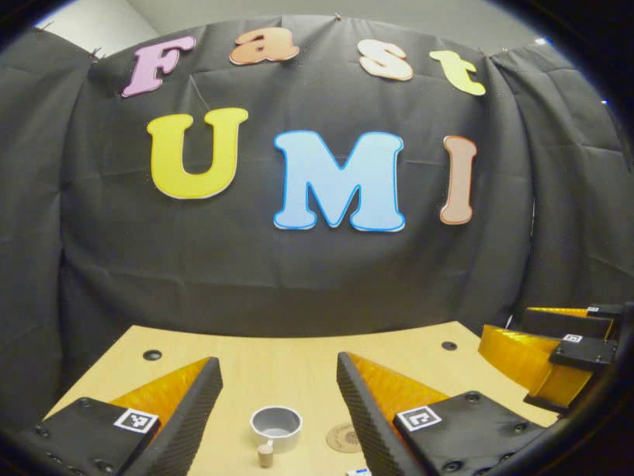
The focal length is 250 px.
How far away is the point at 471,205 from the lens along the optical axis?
811mm

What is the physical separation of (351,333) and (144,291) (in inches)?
30.78

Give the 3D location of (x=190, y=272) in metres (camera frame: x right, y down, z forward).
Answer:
(-0.416, 0.130, 0.732)

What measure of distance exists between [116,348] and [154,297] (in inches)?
10.62

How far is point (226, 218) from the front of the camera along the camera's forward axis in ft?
2.38

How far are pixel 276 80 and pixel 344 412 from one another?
1126mm

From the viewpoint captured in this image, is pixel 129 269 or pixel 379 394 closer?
pixel 379 394

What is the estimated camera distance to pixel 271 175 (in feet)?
2.38

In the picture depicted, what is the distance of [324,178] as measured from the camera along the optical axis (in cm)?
73.9

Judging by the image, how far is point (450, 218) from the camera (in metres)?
0.80

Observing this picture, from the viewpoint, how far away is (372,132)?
0.74 meters

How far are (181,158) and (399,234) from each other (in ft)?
2.53

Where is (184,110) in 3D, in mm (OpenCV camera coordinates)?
(-438, -517, 661)

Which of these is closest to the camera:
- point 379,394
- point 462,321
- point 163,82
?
point 379,394

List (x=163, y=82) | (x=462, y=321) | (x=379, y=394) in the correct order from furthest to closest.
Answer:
(x=462, y=321)
(x=163, y=82)
(x=379, y=394)

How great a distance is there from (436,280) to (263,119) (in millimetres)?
878

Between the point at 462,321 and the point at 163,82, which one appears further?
the point at 462,321

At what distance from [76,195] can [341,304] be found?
45.56 inches

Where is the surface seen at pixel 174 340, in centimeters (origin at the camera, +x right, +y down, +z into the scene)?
(-45.1, 38.5, 63.9)

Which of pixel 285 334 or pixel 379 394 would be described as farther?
pixel 285 334

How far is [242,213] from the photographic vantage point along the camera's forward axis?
28.79 inches

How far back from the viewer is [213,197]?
71.2 centimetres

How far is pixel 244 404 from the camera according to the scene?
0.43m
